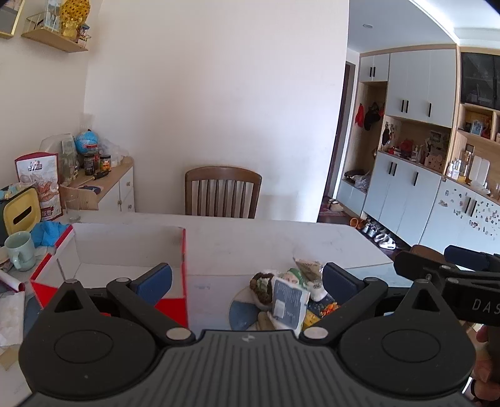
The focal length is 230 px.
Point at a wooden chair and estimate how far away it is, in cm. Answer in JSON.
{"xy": [222, 192], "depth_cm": 139.3}
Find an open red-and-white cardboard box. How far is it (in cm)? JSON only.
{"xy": [125, 250], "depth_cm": 47.3}
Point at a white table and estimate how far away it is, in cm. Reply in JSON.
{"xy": [250, 238], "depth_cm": 69.4}
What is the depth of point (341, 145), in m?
3.090
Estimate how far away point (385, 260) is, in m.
0.656
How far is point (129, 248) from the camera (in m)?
0.474
